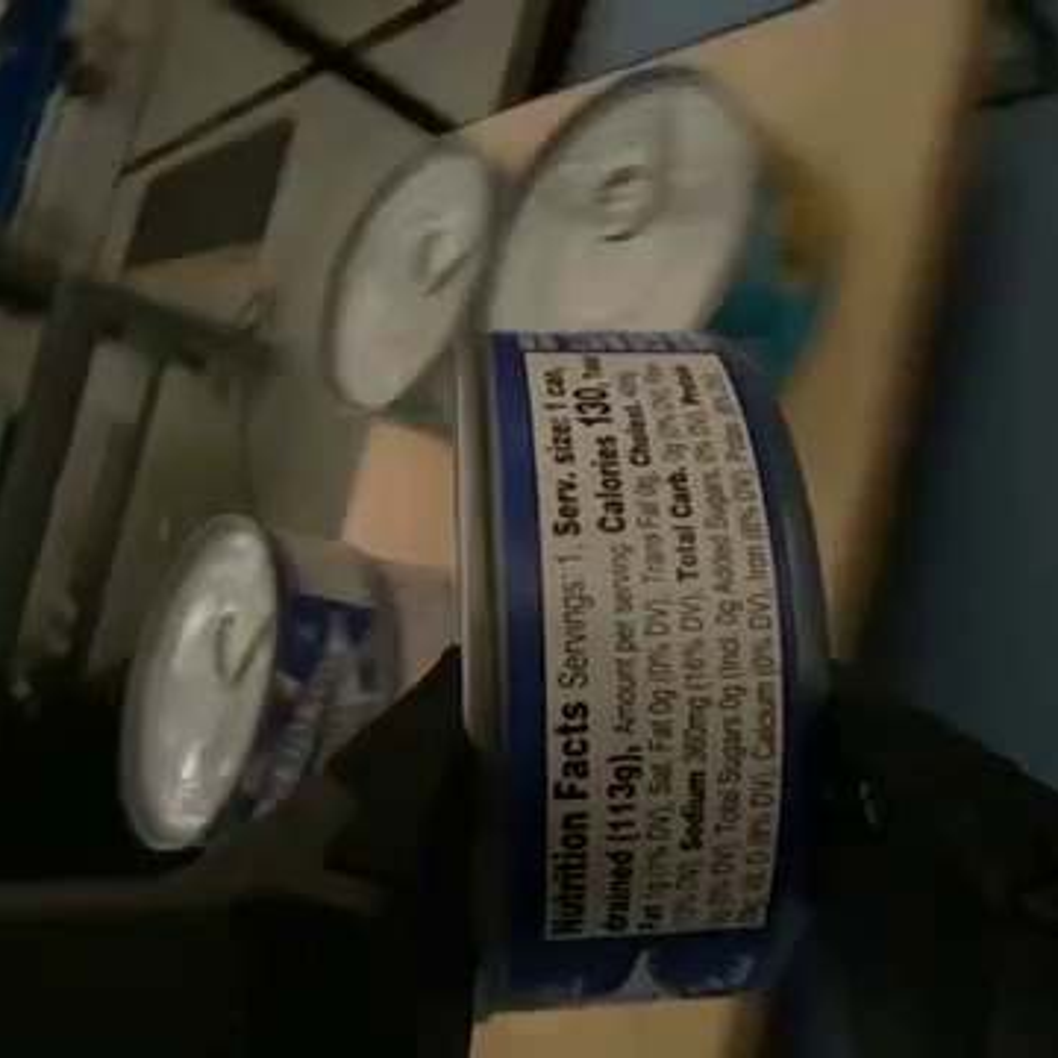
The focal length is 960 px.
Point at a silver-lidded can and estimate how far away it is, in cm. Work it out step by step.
Pixel: (418, 248)
Edges: (374, 409), (443, 141)
Span in the image = √((443 − 374)² + (409 − 141)²) = 277 px
Actual span ≈ 8.3 cm
Depth = focal length × actual span / span in the image = 960 × 8.3 / 277 = 28.8 cm
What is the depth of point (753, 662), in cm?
8.4
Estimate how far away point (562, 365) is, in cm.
9.5
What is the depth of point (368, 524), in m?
0.325
